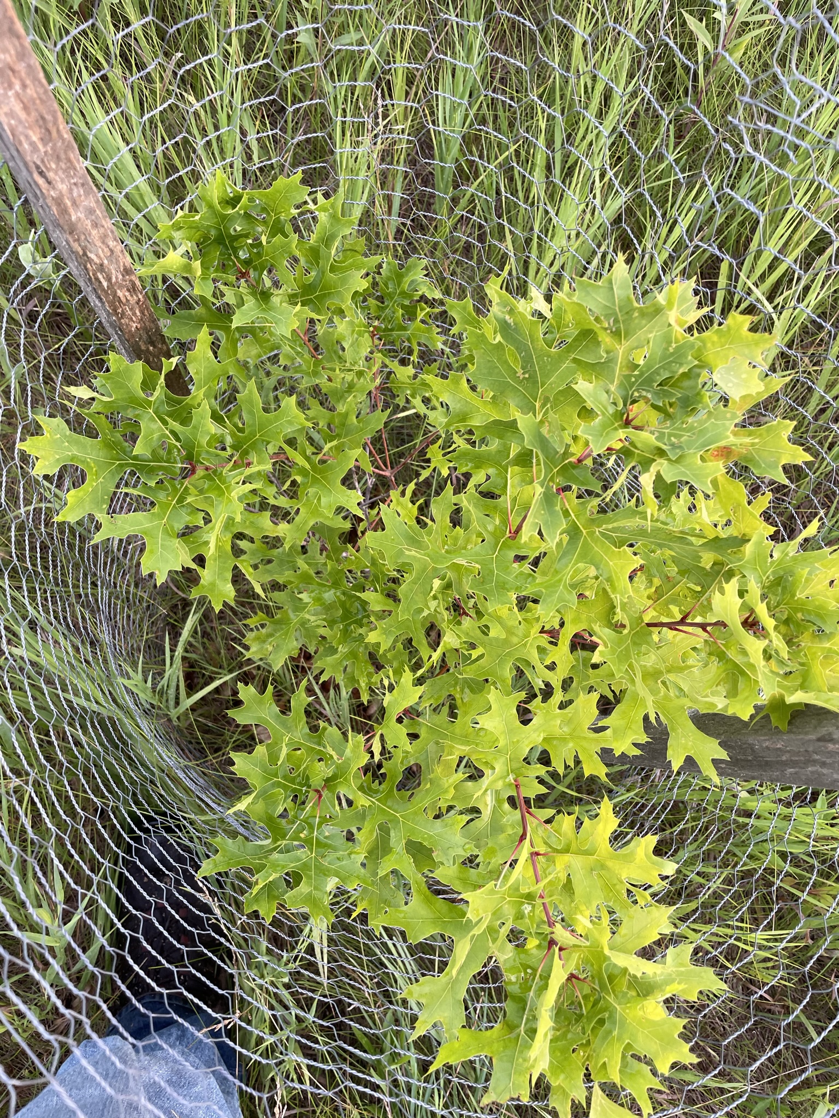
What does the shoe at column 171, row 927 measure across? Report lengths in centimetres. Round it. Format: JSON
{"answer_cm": 10}
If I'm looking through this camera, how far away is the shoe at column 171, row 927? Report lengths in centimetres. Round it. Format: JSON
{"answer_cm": 85}
